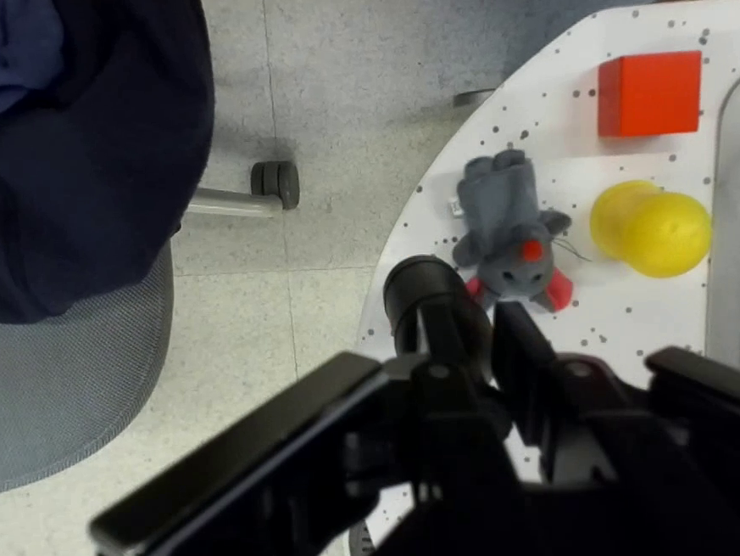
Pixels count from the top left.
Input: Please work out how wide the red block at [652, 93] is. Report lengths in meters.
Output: Approximately 0.036 meters
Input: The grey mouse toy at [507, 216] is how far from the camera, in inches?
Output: Approximately 9.7 inches
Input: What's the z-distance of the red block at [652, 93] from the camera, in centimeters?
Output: Approximately 22.7 centimeters
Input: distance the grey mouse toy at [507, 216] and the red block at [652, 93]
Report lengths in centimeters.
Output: Approximately 6.8 centimeters
